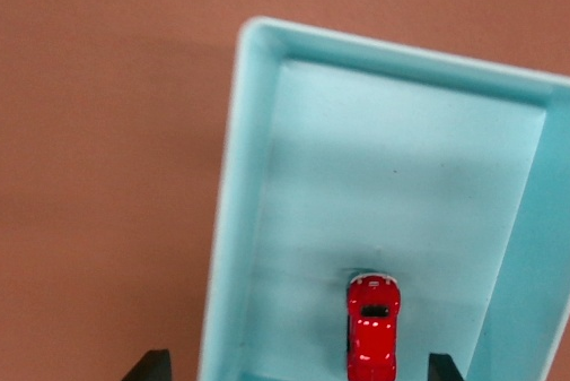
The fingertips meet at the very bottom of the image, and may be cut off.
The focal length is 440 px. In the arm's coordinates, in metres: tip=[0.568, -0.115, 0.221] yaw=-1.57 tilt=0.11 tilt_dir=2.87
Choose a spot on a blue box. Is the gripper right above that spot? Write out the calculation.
Blue box: pixel (458, 175)
Spot straight below the gripper: (325, 216)
Offset right in the image ≈ 0.114 m
Offset up in the image ≈ 0.035 m
Image right, in the arm's axes = (cos(yaw), sin(yaw)) = (cos(-1.57), sin(-1.57)) = (0.001, -1.000)
Image up, in the arm's axes = (-sin(yaw), cos(yaw)) = (1.000, 0.001)
Move = offset right × image right + offset up × image up = 0.114 × (0.001, -1.000) + 0.035 × (1.000, 0.001) = (0.035, -0.114) m
Target = tip + move = (0.568, -0.115) + (0.035, -0.114) = (0.603, -0.229) m
Distance to move = √(0.035² + (-0.114)²) = 0.119 m
Lined up (within 0.02 m)? 0.119 ≥ 0.02, so no
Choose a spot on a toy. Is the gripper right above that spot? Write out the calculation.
Toy: pixel (373, 293)
Spot straight below the gripper: (325, 216)
Offset right in the image ≈ 0.040 m
Offset up in the image ≈ -0.059 m
Image right, in the arm's axes = (cos(yaw), sin(yaw)) = (cos(-1.57), sin(-1.57)) = (0.001, -1.000)
Image up, in the arm's axes = (-sin(yaw), cos(yaw)) = (1.000, 0.001)
Move = offset right × image right + offset up × image up = 0.040 × (0.001, -1.000) + (-0.059) × (1.000, 0.001) = (-0.059, -0.040) m
Target = tip + move = (0.568, -0.115) + (-0.059, -0.040) = (0.509, -0.155) m
Distance to move = √((-0.059)² + (-0.040)²) = 0.071 m
Lined up (within 0.02 m)? 0.071 ≥ 0.02, so no
